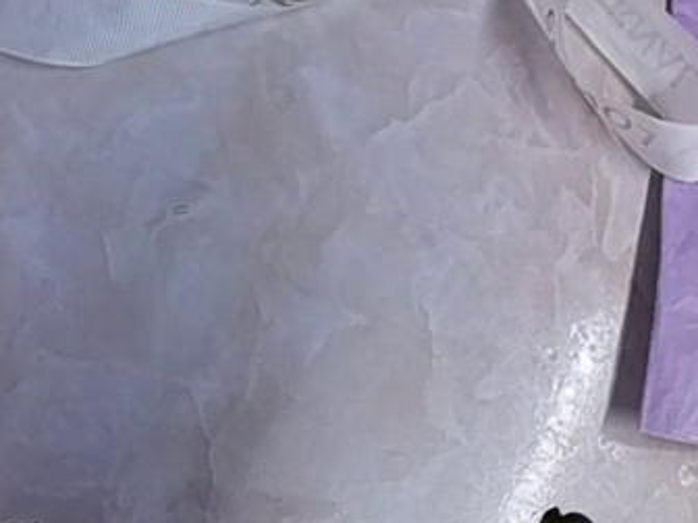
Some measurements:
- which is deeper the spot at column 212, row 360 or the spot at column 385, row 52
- the spot at column 385, row 52
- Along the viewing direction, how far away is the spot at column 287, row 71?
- 7.3 inches
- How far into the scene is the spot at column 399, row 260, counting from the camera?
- 7.1 inches
